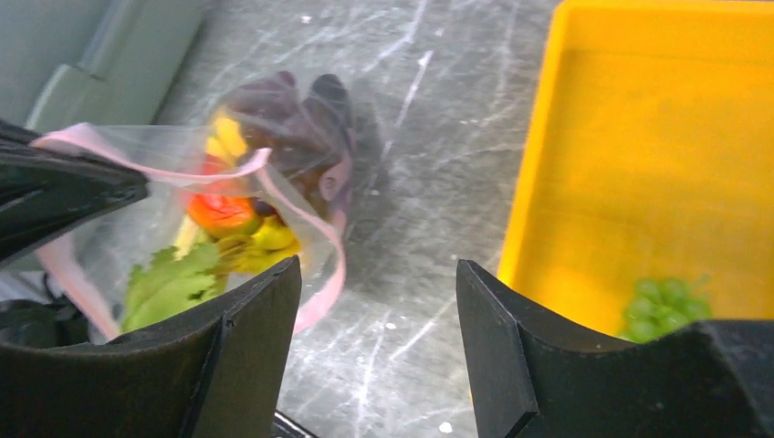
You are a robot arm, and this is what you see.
The side offset from the fingertips to the yellow tray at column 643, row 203 works out to 23.4 cm right.
Seen from the camera, the bag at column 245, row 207 lies at a depth of 31.3 cm.
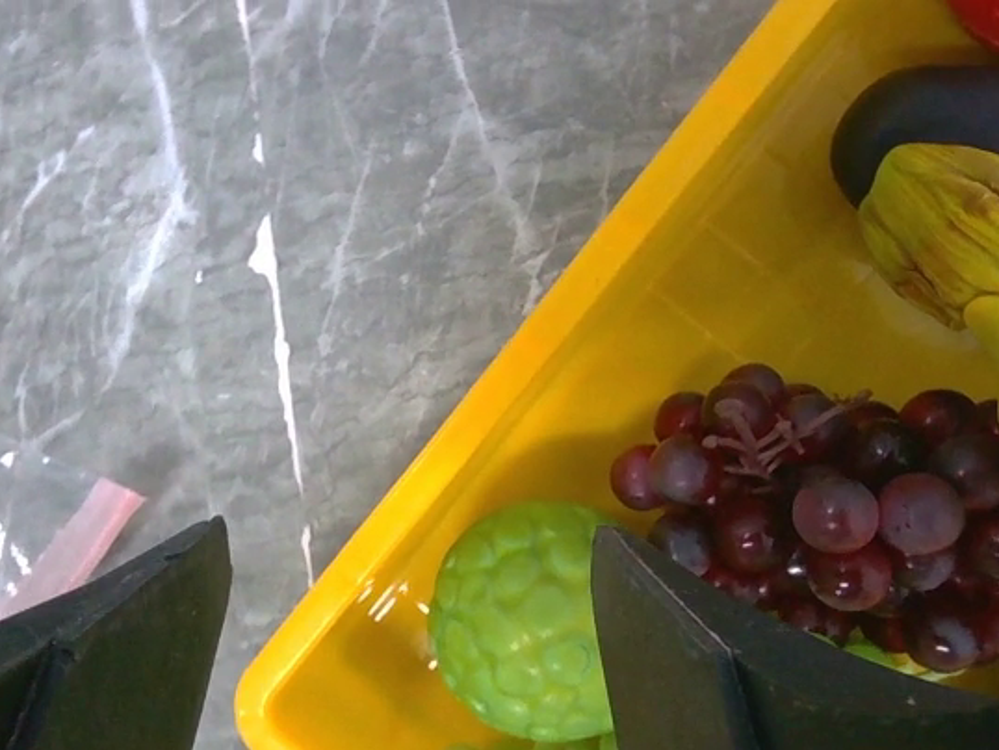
The side offset from the fingertips to the yellow tray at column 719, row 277 works out to 9.7 cm right.
Seen from the camera, the yellow tray lies at a depth of 26.7 cm.
